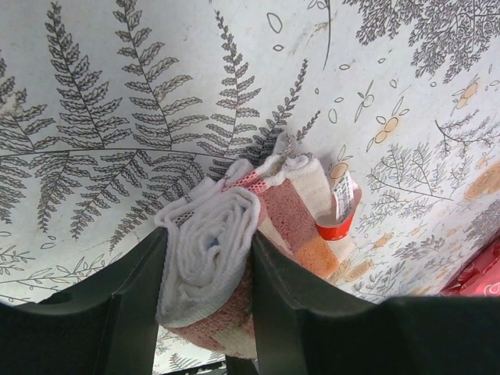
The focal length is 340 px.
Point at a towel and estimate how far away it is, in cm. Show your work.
Pixel: (276, 197)
Opposite edges: (167, 328), (319, 162)
Size in the image = √((319 - 167)² + (328 - 162)²) = 225 px
Actual size ≈ 9.5 cm
Distance from the camera = focal length × actual size / size in the image = 340 × 9.5 / 225 = 14.4 cm
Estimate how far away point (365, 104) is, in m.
0.161
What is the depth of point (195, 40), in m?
0.105
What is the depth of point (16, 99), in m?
0.093
